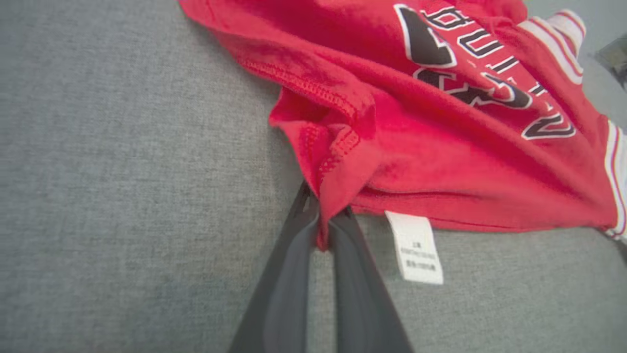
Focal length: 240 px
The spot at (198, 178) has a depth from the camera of 10.9 centimetres.
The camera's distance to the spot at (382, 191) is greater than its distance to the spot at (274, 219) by 2.1 centimetres.
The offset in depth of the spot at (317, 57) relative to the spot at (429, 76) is -2.9 centimetres.
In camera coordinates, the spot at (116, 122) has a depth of 10.7 centimetres.
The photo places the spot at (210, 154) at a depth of 11.5 centimetres.
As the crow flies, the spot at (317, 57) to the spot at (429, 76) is 8.1 centimetres.
